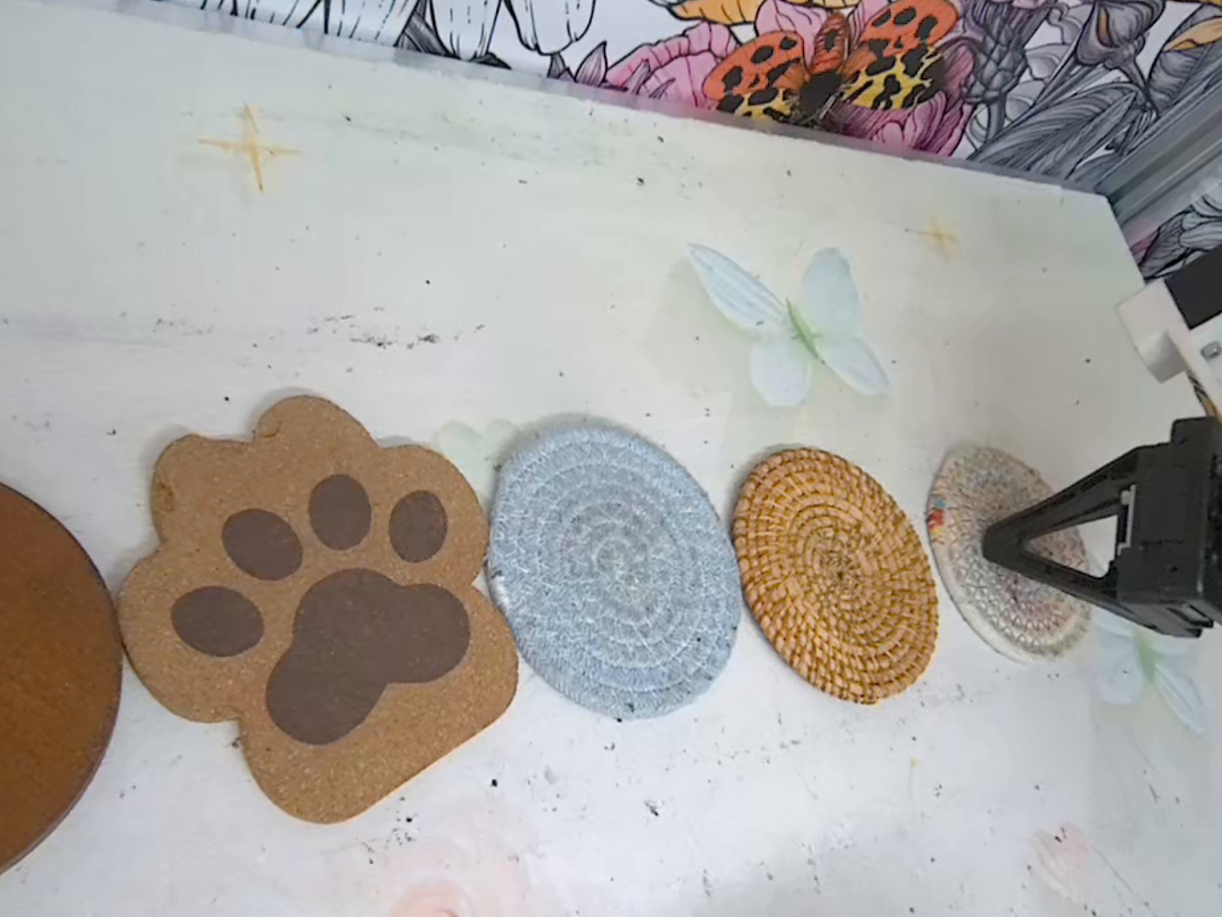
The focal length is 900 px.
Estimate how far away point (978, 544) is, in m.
0.43
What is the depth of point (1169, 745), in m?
0.45
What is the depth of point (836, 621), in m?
0.37
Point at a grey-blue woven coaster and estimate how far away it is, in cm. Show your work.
Pixel: (609, 539)
Edge pixels: (553, 429), (672, 707)
Size in pixels = sqrt((672 - 553)**2 + (707 - 429)**2) = 302 px
Physical size ~ 10.6 cm
Distance from the camera = focal length * physical size / size in pixels = 900 * 10.6 / 302 = 31.6 cm
